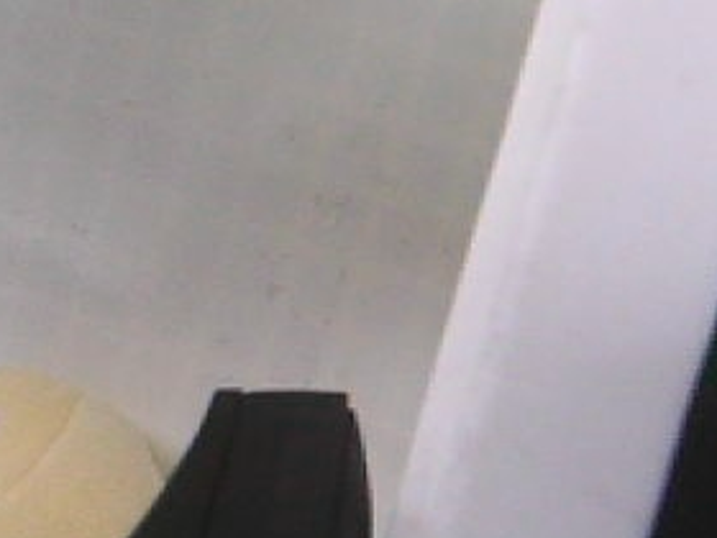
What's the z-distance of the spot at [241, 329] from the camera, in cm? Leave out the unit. 32.9
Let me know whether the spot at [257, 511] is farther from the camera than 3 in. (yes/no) Yes
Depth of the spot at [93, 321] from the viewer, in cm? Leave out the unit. 33.6
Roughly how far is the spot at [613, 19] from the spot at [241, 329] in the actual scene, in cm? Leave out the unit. 24.9
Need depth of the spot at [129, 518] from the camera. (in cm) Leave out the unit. 27.9
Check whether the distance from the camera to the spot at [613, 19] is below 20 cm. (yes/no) Yes
